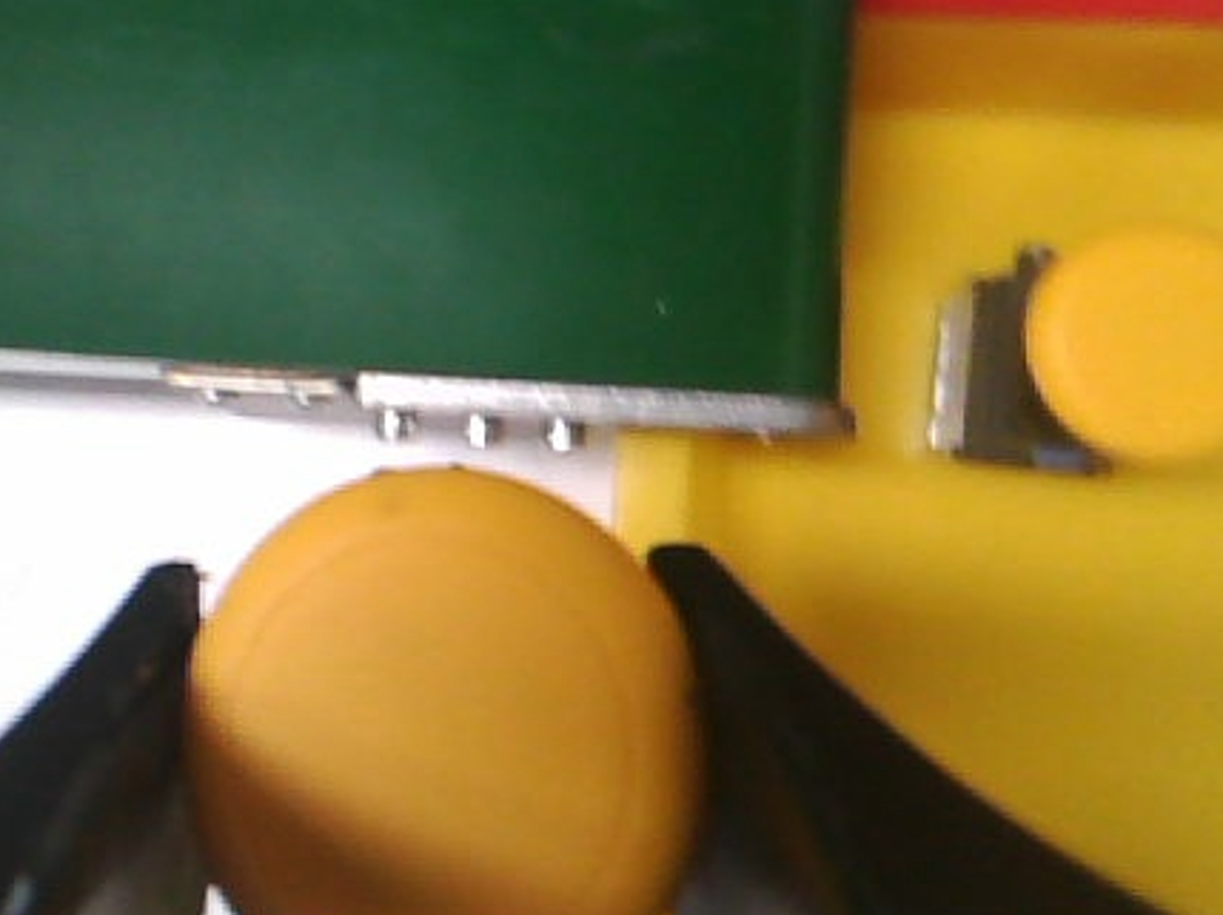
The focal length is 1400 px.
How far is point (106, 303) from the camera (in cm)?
23.6
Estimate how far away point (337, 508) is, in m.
0.098
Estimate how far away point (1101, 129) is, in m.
0.291
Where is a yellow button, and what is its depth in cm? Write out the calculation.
Pixel: (1156, 326)
Endpoints: (1160, 229), (1160, 463)
Apparent span = 463 - 229 = 234 px
Actual span ≈ 3.5 cm
Distance from the camera = focal length × actual span / apparent span = 1400 × 3.5 / 234 = 20.9 cm
